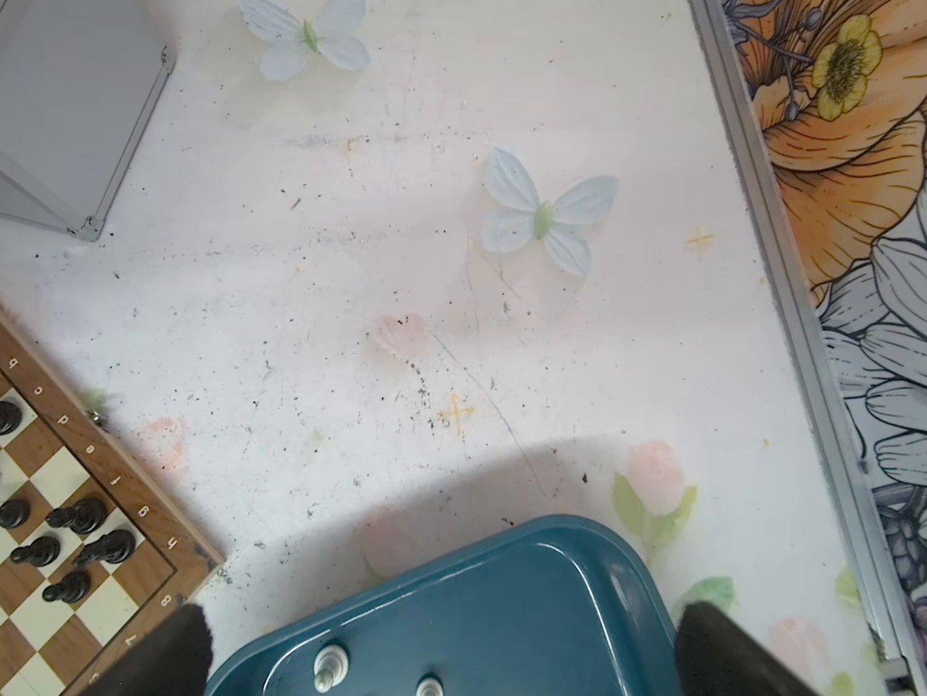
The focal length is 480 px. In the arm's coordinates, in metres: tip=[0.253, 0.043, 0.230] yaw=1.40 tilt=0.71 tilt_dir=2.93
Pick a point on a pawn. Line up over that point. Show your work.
Pawn: pixel (68, 591)
Spot straight below the gripper: (426, 528)
Offset right in the picture ~ -0.201 m
Offset up in the picture ~ -0.027 m
Picture right, in the arm's axes = (cos(yaw), sin(yaw)) = (cos(1.40), sin(1.40)) = (0.170, 0.985)
Picture up, in the arm's axes = (-sin(yaw), cos(yaw)) = (-0.985, 0.170)
Move = offset right * picture right + offset up * picture up = -0.201 * (0.170, 0.985) + (-0.027) * (-0.985, 0.170) = (-0.008, -0.203) m
Goal = tip + move = (0.253, 0.043) + (-0.008, -0.203) = (0.245, -0.160) m
Distance to move = sqrt((-0.008)**2 + (-0.203)**2) = 0.203 m
Lined up to begin with (within 0.02 m)? 0.203 >= 0.02, so no
